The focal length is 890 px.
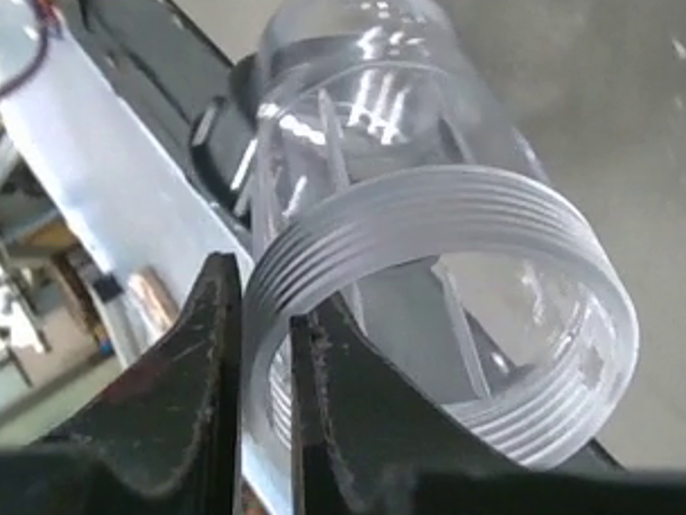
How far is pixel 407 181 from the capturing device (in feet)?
0.423

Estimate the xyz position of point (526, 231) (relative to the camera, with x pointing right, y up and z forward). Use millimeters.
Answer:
(25, 4, 124)

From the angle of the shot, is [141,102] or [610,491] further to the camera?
[141,102]

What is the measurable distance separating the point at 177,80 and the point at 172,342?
0.977 ft

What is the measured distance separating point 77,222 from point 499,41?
79.5 centimetres

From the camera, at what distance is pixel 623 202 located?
0.188 m

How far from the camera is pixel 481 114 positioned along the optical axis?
0.152 metres

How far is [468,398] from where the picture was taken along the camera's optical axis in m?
0.143

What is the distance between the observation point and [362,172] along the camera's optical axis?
145 mm

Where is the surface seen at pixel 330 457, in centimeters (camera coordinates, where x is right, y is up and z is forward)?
(-0.1, -1.6, 7.4)

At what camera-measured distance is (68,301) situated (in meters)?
3.582

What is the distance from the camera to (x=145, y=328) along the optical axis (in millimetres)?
915

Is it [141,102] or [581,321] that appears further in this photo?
[141,102]

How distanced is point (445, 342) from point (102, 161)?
0.519 meters

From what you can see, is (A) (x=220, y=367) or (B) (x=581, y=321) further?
(B) (x=581, y=321)

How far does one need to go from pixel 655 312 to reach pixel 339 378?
0.126 m

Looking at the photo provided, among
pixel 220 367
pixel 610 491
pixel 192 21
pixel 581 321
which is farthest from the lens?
pixel 192 21

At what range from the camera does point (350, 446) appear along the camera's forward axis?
7.8 cm

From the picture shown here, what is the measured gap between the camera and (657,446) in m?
0.231

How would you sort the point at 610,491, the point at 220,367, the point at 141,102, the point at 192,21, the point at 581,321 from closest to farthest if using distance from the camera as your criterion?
the point at 610,491, the point at 220,367, the point at 581,321, the point at 192,21, the point at 141,102

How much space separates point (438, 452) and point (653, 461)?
7.02 inches

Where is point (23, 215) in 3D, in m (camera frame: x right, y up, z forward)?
(-1.314, 0.171, 3.580)

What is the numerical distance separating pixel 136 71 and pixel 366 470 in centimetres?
38.3
